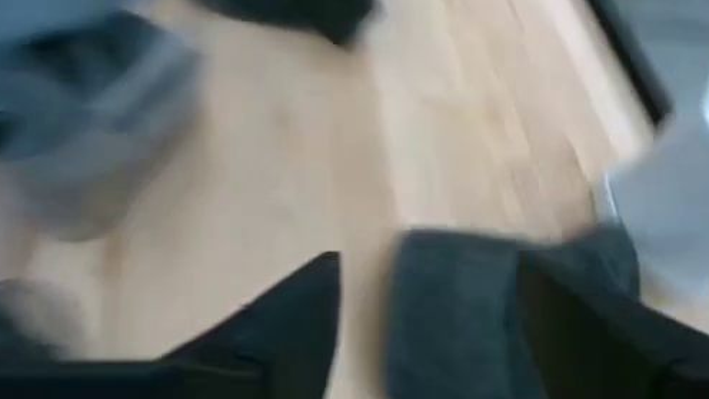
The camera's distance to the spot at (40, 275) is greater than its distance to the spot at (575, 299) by 20.4 cm.
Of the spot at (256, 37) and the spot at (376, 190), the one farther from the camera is the spot at (256, 37).
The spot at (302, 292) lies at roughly 8.0 cm from the camera.
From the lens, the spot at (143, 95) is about 26.0 cm away.
